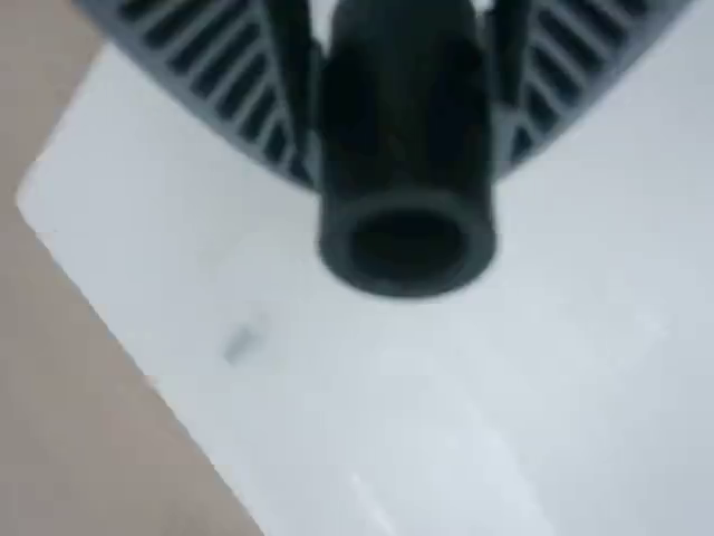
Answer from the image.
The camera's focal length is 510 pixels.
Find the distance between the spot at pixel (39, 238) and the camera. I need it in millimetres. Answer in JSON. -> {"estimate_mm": 296}
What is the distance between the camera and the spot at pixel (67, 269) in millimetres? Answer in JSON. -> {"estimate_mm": 293}
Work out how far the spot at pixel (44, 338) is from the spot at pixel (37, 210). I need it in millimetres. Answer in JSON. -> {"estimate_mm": 75}
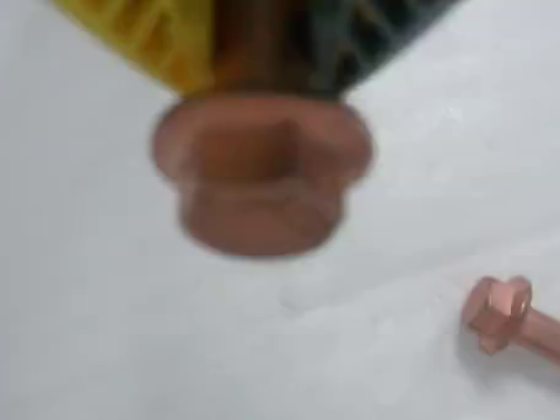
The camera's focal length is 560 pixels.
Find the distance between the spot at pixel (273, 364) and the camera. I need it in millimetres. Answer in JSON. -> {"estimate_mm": 281}
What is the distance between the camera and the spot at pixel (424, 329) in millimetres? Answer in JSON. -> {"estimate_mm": 271}
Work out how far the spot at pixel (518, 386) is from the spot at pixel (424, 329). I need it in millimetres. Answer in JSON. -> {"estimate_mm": 50}
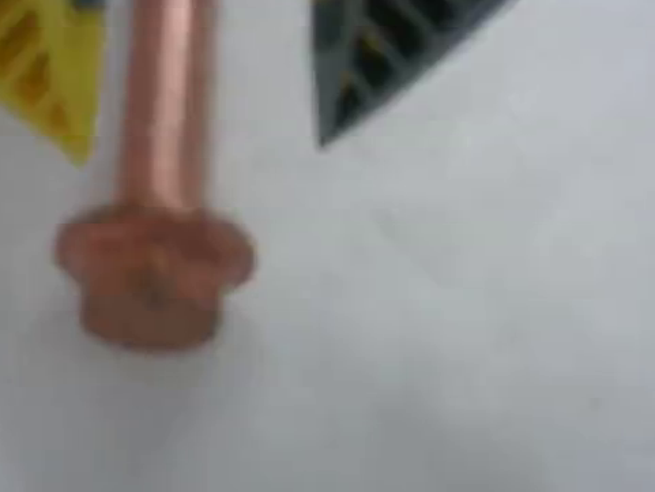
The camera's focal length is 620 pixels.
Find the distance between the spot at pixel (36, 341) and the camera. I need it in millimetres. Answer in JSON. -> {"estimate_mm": 163}
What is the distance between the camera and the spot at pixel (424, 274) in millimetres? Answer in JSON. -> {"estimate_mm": 155}
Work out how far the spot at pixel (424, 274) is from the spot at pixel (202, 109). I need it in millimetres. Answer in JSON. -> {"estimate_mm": 67}
